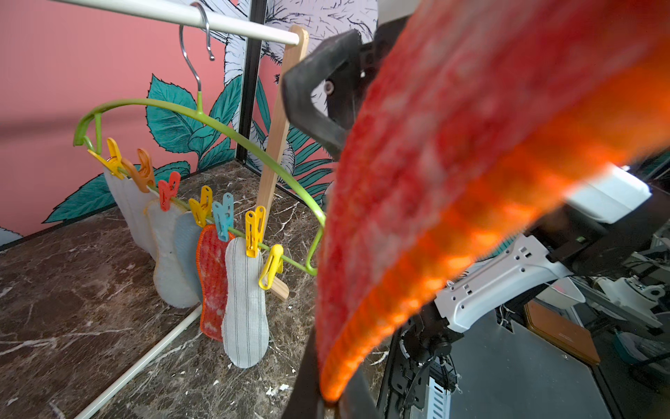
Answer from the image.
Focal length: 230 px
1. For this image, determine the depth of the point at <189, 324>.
432 millimeters.
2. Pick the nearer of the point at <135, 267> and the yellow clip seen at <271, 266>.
The yellow clip seen at <271, 266>.
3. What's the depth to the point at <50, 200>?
483 millimeters.
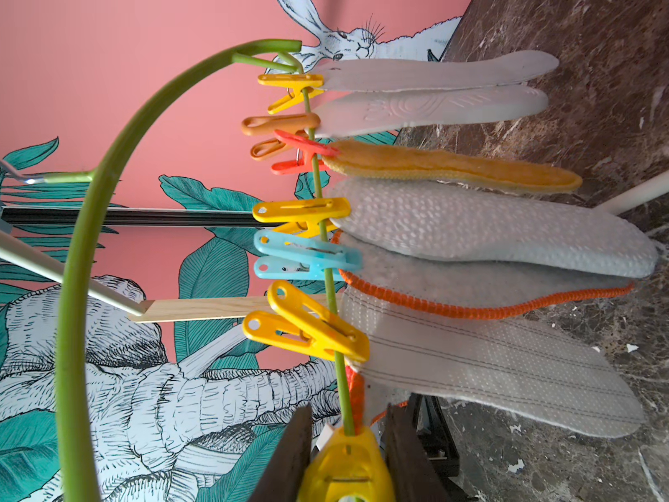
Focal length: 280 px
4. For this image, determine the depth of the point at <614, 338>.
236 millimeters.
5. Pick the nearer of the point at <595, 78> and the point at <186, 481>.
The point at <595, 78>.
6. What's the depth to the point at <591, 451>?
252 millimeters.
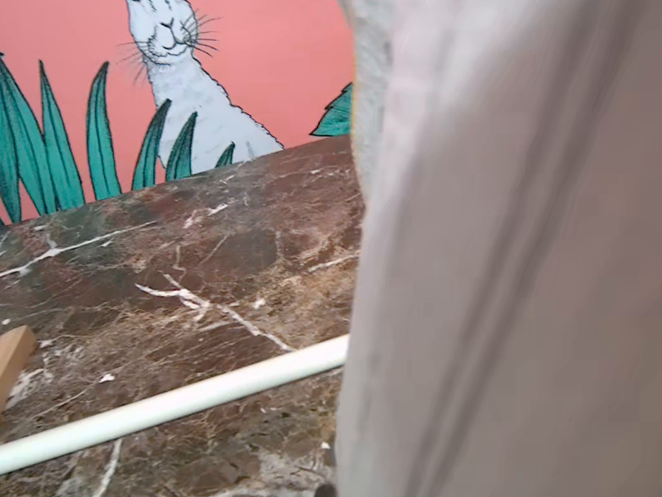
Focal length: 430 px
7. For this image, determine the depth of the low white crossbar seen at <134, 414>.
212 millimeters.
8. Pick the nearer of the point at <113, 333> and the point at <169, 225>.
The point at <113, 333>.
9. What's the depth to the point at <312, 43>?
457 millimeters.
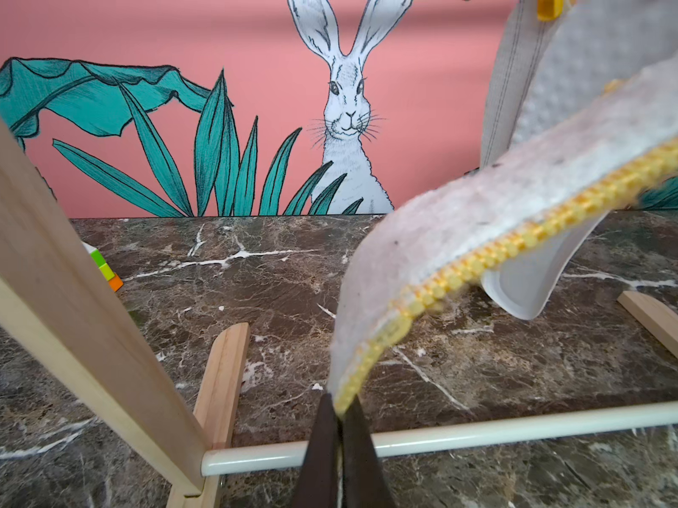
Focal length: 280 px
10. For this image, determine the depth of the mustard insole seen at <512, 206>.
63 millimeters.
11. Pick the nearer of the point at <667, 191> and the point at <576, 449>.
The point at <576, 449>.
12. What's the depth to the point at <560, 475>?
201 millimeters.
